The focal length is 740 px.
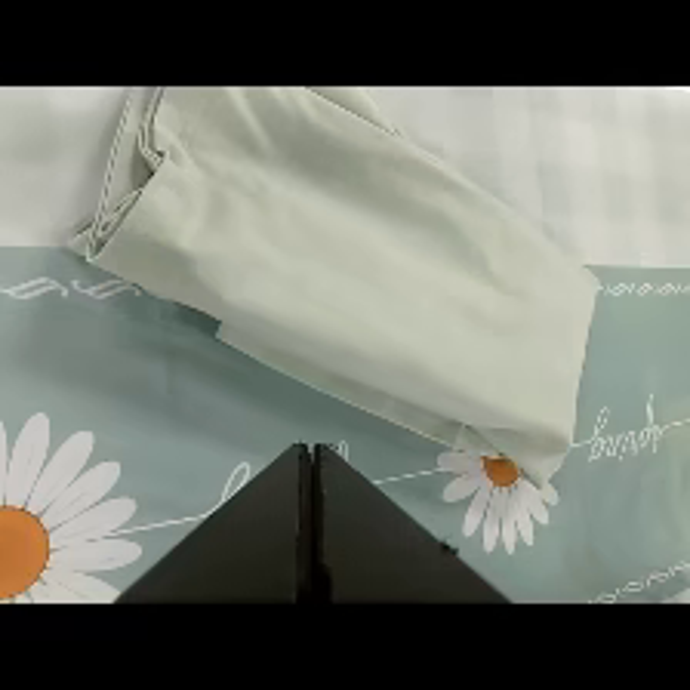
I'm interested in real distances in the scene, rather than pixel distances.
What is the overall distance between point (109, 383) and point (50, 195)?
9.1 centimetres

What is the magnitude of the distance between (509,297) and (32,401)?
31.6cm

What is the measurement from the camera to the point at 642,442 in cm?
58.6

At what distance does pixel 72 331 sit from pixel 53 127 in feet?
0.32

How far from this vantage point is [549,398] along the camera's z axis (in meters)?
0.49

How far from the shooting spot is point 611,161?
61.7 cm

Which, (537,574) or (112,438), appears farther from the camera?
(537,574)

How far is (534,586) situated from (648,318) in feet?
0.84

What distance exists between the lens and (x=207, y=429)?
0.37 m

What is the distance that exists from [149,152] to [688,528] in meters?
0.52

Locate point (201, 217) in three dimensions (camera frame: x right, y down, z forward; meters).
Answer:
(-0.063, -0.073, 0.387)

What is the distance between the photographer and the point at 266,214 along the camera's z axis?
41.1 cm

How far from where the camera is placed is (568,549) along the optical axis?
1.701ft

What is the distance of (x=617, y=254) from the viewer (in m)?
0.60

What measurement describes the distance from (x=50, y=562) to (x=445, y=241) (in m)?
0.31

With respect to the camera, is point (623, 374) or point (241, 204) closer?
point (241, 204)

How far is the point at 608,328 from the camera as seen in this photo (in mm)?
581

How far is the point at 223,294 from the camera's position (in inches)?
15.31

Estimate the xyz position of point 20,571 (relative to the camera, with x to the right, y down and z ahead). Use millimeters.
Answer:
(-128, 91, 313)

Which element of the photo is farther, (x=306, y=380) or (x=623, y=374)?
(x=623, y=374)

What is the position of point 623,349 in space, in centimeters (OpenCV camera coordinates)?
(24.1, -0.6, 58.9)
